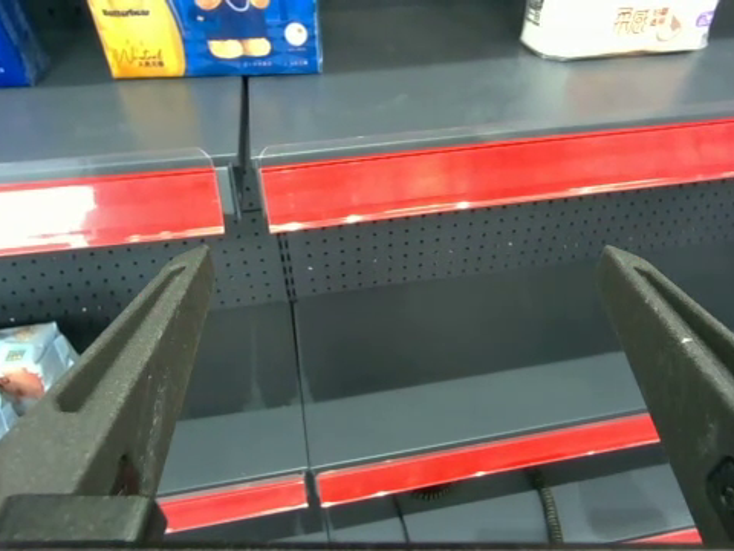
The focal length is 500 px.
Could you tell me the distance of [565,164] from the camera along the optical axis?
0.32 metres

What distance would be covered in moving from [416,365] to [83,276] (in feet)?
1.60

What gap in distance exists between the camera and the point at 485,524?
900 mm

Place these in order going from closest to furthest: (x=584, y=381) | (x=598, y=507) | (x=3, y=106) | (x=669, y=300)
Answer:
(x=669, y=300) < (x=3, y=106) < (x=584, y=381) < (x=598, y=507)

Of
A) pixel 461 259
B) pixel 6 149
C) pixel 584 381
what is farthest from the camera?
pixel 461 259

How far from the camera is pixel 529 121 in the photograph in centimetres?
32.5

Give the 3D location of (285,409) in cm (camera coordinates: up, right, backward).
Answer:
(-17.3, -10.5, -64.2)

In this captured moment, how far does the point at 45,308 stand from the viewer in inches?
28.69

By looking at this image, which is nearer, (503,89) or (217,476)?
(503,89)

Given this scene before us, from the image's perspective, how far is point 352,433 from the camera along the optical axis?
0.61 metres

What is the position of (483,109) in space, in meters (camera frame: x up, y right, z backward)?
(0.114, 0.081, -0.345)

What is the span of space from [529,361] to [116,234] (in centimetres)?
57.0

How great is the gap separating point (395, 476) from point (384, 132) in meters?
0.43

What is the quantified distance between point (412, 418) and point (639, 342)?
548 millimetres

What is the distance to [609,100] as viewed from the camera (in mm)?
352

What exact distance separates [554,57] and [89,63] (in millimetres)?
388

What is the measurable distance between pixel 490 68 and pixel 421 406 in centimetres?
41.4

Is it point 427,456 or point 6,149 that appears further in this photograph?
point 427,456

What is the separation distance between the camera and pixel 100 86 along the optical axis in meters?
0.38

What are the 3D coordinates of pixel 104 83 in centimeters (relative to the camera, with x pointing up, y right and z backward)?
(14.8, -20.1, -38.7)

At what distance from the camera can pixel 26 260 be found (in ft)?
2.23

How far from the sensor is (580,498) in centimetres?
94.1

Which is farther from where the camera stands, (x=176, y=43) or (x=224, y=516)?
(x=224, y=516)
